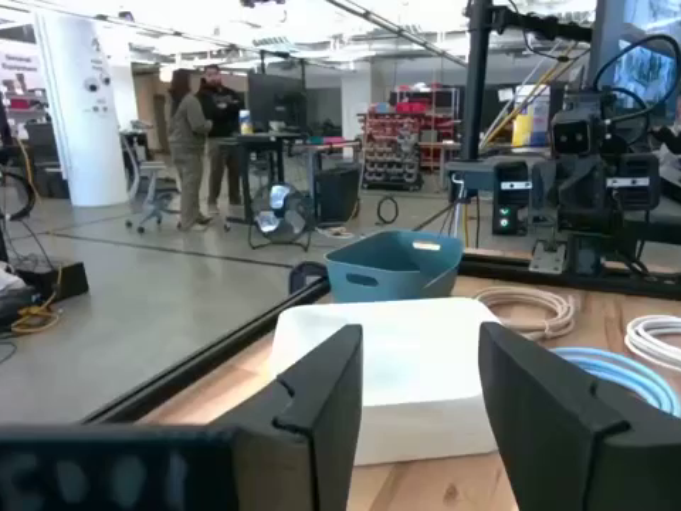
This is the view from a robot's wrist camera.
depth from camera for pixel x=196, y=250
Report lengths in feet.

14.6

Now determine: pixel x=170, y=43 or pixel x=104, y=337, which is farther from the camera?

pixel x=170, y=43

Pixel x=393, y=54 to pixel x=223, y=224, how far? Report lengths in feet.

9.5

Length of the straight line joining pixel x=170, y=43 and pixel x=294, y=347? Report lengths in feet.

21.4

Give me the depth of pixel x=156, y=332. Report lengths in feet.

9.3

